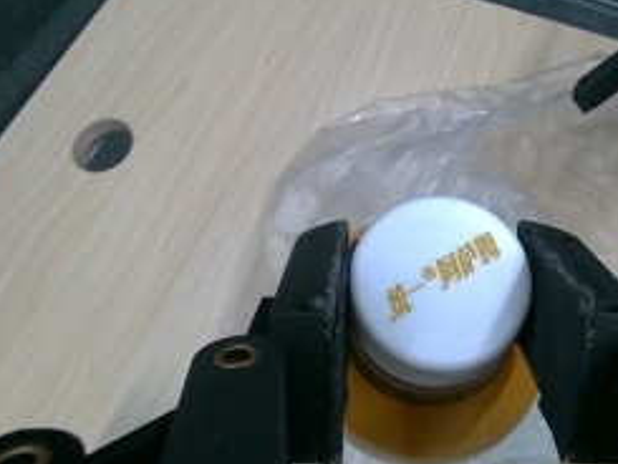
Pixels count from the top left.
In this picture, how far from the camera is the point at (34, 261)?
Looks like 17 in.

In this picture, how far from the camera is the point at (510, 112)?
Looks like 16 in.

In this picture, how far from the camera is the point at (8, 301)?
Looks like 17 in.

In this picture, how far from the camera is the point at (160, 124)?
Looks like 18 in.

In this picture, how far from the camera is the point at (1, 61)?
Looks like 57 in.

In this picture, how far from the camera is the point at (316, 364)?
Looks like 3 in.

distance from camera to the point at (578, 102)?
Estimated at 12 in.

